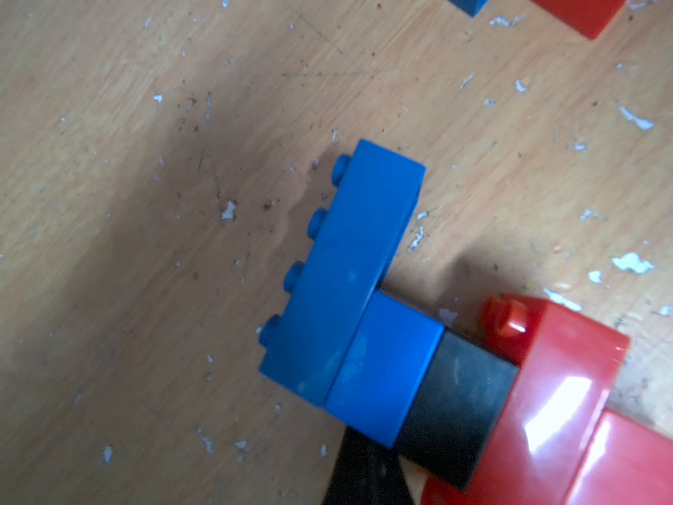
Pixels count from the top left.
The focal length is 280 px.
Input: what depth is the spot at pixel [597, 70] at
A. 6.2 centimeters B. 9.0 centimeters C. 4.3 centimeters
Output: B.
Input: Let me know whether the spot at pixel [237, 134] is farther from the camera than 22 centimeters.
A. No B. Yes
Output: A.
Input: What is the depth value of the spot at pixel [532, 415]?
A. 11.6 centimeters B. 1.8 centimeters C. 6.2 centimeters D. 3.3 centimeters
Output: C.
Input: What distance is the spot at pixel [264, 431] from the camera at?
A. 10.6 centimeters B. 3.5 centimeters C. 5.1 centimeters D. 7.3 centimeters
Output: A.
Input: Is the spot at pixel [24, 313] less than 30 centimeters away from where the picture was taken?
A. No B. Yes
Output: B.
